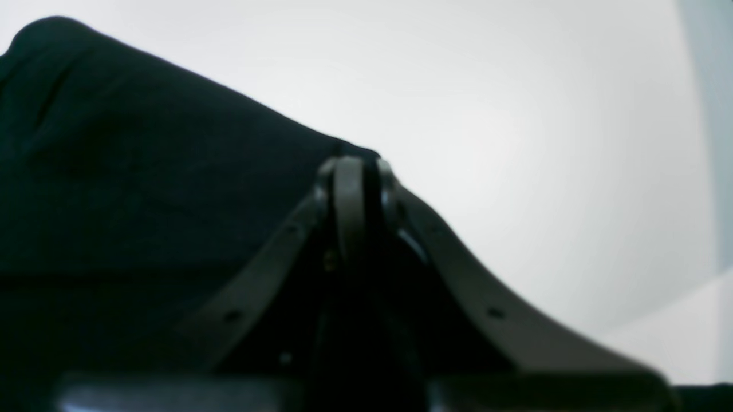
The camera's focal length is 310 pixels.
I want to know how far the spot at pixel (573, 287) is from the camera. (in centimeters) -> 10.6 centimeters.
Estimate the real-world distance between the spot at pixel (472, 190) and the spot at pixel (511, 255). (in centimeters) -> 2.6 centimeters.
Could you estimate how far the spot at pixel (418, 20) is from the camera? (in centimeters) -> 13.0 centimeters.
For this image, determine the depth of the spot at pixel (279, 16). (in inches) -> 5.0 inches.
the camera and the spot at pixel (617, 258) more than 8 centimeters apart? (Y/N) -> Y.
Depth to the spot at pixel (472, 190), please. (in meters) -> 0.113 meters.
